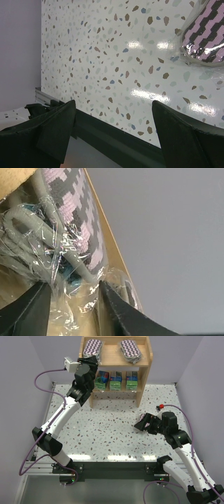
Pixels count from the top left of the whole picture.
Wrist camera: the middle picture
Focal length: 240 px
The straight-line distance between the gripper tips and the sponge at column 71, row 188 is 6.0 centimeters.
